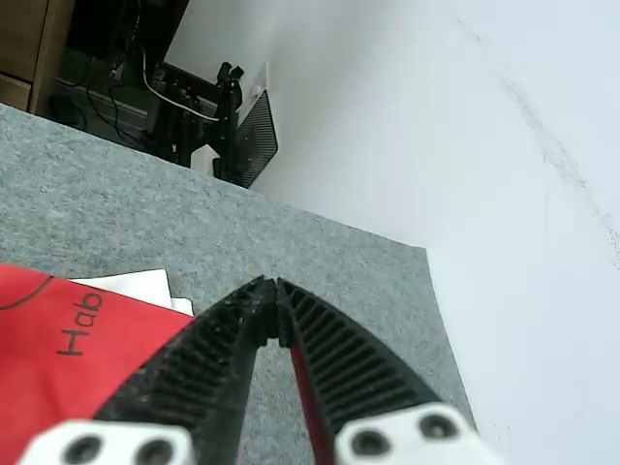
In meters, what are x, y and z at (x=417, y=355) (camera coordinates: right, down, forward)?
(0.129, 0.147, 0.507)

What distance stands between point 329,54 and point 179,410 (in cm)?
96.2

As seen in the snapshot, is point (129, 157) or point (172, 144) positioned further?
point (172, 144)

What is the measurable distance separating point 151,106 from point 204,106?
166mm

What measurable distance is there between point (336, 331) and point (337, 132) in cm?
78.0

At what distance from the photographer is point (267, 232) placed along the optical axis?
495 mm

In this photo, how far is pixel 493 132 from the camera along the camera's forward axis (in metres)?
0.546

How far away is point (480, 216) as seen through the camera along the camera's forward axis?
1.761 feet

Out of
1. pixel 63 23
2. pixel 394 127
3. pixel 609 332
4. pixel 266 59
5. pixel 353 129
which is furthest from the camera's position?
pixel 266 59

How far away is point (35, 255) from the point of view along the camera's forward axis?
13.61 inches

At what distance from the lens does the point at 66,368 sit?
0.274 m

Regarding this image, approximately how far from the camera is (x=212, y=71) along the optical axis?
145.1 cm

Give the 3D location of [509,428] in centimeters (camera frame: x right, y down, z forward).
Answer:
(20.9, 20.7, 45.2)

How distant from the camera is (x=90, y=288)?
0.319 metres

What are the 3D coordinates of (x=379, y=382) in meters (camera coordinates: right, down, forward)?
(0.016, 0.032, 0.092)

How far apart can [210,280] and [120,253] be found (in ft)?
0.274

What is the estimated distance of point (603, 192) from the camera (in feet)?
1.390

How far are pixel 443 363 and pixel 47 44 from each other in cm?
94.1

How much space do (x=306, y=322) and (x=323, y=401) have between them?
26 mm

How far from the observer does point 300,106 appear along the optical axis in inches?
40.16

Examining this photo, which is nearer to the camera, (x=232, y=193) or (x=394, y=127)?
(x=232, y=193)

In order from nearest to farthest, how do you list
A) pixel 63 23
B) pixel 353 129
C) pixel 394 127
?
pixel 394 127
pixel 353 129
pixel 63 23

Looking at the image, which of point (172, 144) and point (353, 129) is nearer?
point (353, 129)
